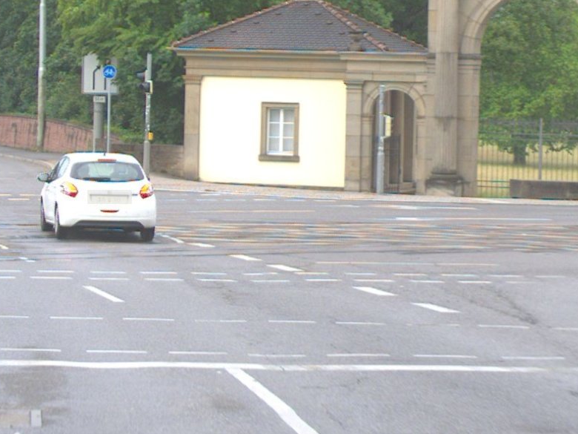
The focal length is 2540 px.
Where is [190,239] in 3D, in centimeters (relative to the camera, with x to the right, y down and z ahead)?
(-177, 40, 4587)

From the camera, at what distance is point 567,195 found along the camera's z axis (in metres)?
63.9

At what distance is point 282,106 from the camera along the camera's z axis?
7717cm

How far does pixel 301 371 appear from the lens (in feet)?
65.1

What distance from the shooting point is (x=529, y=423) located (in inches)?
631

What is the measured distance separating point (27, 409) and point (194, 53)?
61362mm

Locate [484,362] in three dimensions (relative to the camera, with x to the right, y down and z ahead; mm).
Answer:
(1617, 1200, 21132)

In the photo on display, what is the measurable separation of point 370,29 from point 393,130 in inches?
162

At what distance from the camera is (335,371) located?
19.9 metres

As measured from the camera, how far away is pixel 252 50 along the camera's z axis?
253ft

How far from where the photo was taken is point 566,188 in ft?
210

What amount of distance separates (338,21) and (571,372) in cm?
5844

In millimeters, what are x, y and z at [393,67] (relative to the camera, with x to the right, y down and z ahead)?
(3047, -4340, 74191)

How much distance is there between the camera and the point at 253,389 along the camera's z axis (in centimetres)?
1792

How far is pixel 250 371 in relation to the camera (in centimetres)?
1961
